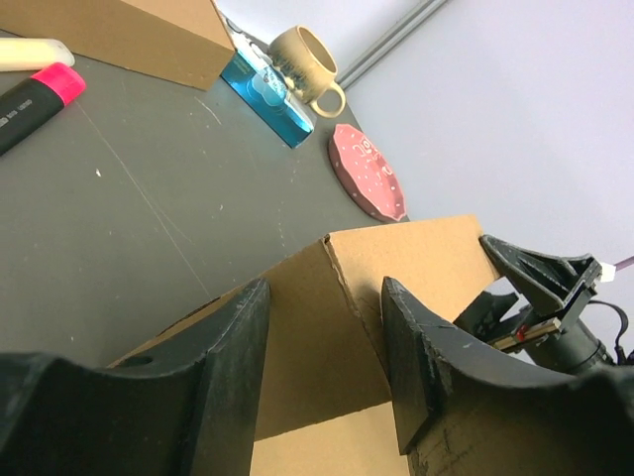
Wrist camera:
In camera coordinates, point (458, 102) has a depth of 76.3 centimeters.
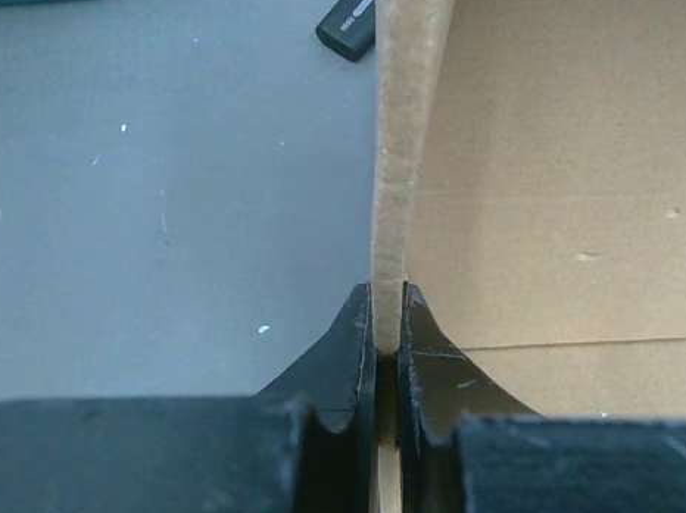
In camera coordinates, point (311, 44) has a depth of 25.6 centimeters.
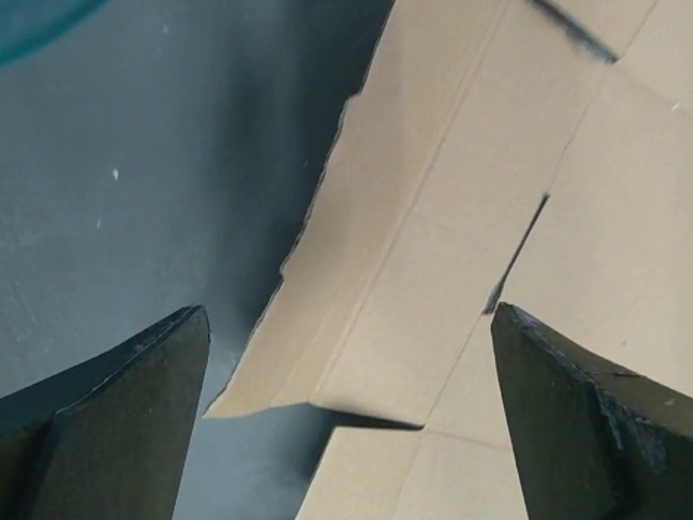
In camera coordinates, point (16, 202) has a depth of 19.2 centimeters.
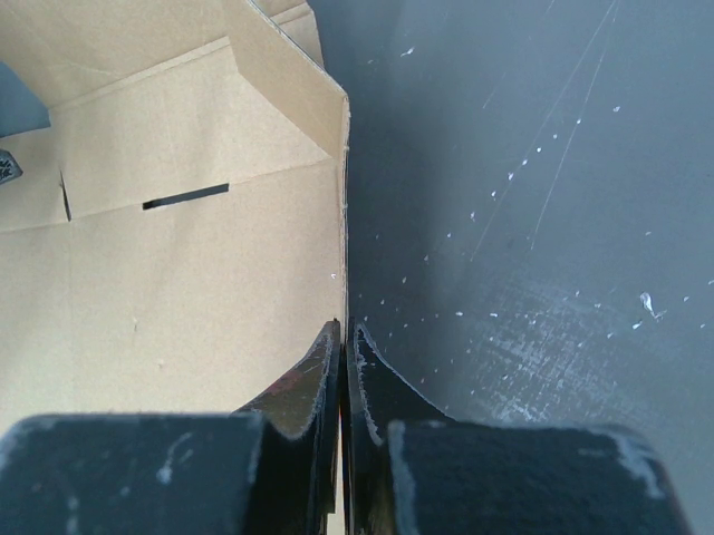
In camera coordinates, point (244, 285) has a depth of 22.1 centimeters.
